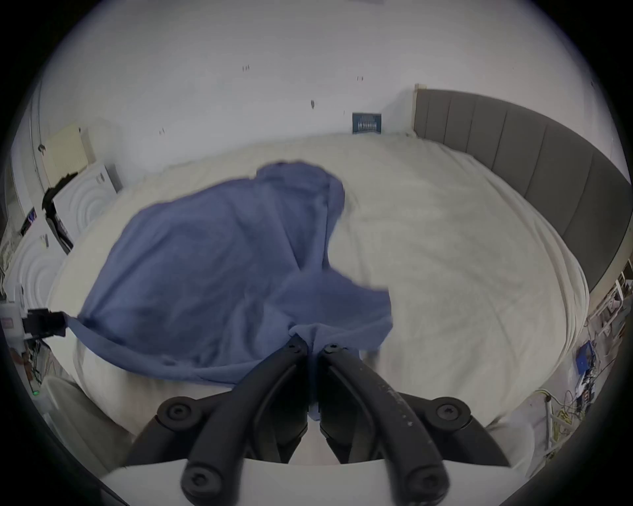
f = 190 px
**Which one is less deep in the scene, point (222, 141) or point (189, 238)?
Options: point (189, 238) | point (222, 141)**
point (189, 238)

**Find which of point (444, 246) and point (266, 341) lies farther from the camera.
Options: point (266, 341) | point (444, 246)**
point (444, 246)

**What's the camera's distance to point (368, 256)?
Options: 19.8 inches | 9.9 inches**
9.9 inches

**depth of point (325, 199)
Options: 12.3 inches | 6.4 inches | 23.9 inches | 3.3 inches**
12.3 inches

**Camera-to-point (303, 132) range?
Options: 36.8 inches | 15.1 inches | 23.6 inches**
36.8 inches

